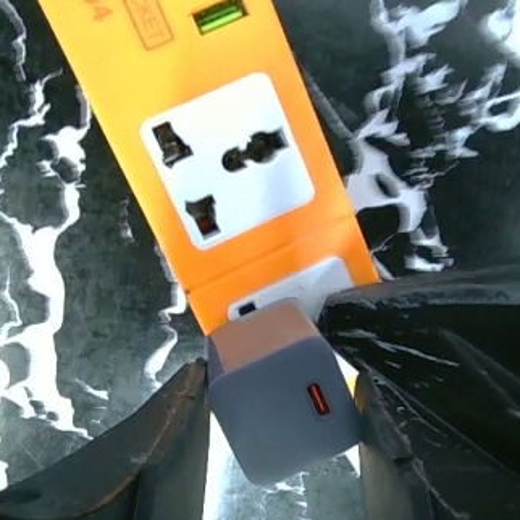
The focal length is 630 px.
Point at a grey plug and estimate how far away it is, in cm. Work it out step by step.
Position in the image: (281, 388)
Edge pixels: (217, 418), (337, 363)
Apparent size = sqrt((337 - 217)^2 + (418 - 363)^2) = 132 px
Real size ≈ 2.7 cm
Distance from the camera = focal length * real size / apparent size = 630 * 2.7 / 132 = 12.9 cm
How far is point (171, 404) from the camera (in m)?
0.11
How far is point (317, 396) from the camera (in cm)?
13.2
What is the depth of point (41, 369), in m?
0.19
